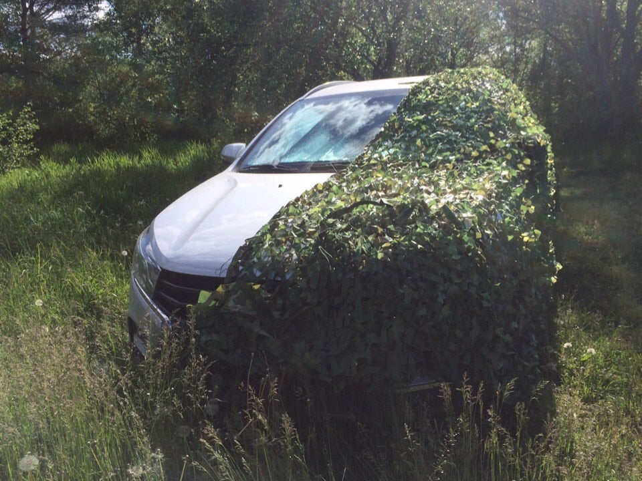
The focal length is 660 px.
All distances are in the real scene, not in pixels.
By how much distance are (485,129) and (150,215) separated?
4176 millimetres

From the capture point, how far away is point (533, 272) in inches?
115

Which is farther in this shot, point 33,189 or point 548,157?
point 33,189

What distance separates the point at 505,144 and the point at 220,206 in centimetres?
173

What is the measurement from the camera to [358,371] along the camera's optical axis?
2666 millimetres

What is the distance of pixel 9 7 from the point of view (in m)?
21.9

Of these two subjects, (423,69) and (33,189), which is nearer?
(33,189)

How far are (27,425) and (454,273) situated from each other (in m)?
2.00

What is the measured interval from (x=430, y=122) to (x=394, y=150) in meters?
0.50

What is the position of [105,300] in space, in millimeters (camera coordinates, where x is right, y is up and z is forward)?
(-1586, -445, 4883)

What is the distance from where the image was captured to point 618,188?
28.3ft

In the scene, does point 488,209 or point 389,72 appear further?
point 389,72

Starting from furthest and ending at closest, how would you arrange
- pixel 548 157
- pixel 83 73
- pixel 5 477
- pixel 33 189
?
pixel 83 73, pixel 33 189, pixel 548 157, pixel 5 477

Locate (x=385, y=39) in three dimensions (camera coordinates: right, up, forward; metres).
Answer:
(1.16, 3.64, 11.97)

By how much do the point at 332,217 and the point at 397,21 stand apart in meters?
9.63

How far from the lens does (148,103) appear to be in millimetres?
14453

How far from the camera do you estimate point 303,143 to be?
191 inches

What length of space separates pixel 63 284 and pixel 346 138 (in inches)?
97.7

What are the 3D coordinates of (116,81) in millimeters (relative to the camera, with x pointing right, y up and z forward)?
(-4537, 3527, 14742)

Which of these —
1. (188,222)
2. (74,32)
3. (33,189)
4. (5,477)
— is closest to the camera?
(5,477)

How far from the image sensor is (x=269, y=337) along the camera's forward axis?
274 centimetres

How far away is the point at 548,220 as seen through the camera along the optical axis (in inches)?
172

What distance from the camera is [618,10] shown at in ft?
41.3
